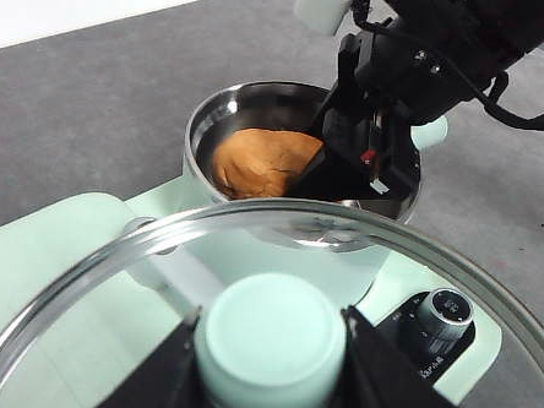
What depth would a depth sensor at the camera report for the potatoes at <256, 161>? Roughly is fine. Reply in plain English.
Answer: About 36 cm.
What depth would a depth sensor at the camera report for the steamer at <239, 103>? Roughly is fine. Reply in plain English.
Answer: About 39 cm.
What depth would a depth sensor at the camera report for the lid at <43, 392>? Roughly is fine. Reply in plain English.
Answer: About 28 cm.
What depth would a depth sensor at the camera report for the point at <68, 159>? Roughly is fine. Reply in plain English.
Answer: About 51 cm.
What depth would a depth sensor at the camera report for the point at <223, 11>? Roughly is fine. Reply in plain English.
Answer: About 77 cm.
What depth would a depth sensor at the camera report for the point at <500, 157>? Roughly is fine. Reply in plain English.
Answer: About 64 cm.
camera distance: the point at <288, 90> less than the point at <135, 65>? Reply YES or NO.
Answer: YES
